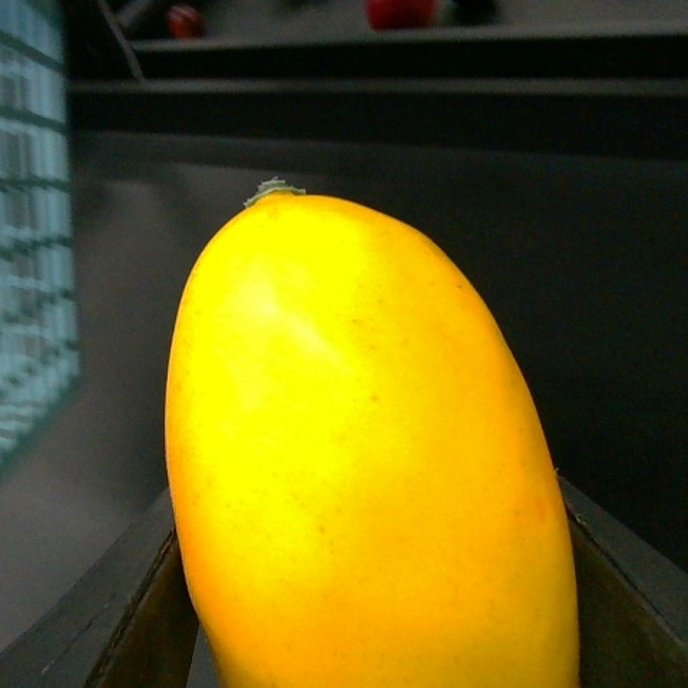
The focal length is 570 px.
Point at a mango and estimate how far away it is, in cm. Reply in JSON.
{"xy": [370, 432], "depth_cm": 6.4}
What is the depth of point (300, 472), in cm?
6.5
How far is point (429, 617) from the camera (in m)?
0.063
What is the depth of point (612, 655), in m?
0.072
